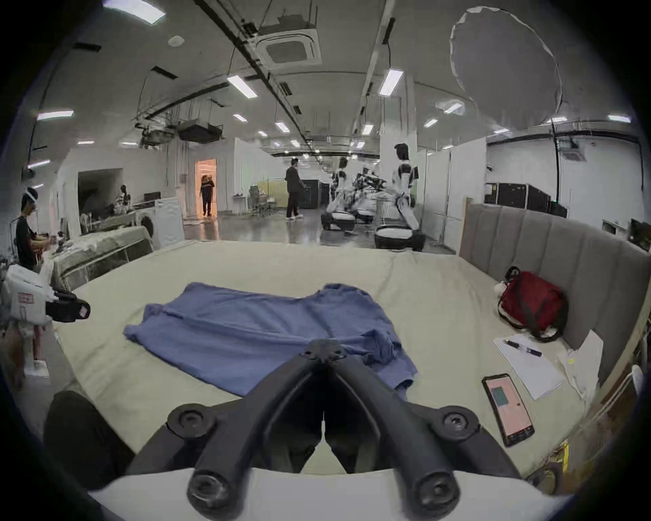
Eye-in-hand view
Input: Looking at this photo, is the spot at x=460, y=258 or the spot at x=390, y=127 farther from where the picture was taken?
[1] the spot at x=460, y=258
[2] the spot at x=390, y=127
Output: 2
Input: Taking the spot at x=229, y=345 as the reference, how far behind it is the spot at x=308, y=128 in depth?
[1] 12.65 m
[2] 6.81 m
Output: 2
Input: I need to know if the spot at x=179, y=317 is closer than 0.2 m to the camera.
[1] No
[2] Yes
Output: 1
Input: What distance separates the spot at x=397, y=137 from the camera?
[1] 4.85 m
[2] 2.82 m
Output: 1
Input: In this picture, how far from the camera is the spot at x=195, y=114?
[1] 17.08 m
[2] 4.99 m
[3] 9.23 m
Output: 2
